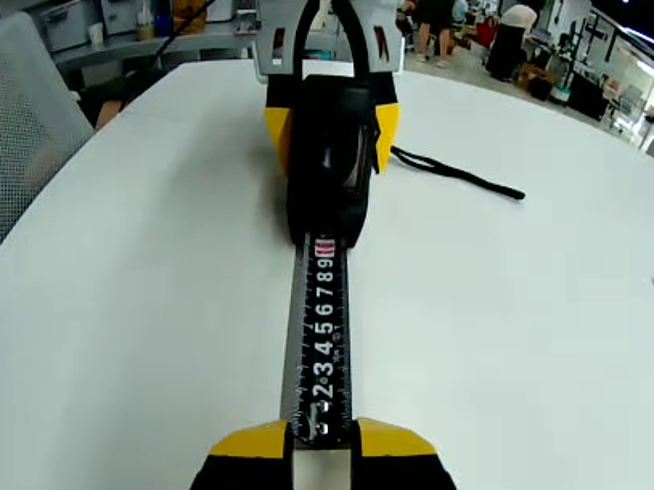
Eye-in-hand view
Q: Estimate how far from the lens the tape measure @ x=323, y=412 is. (in m)
A: 0.126 metres
Q: Test: the tape measure @ x=323, y=412 width greater than 0.04 metres? Write 1 for yes and 0 for no.
A: 0
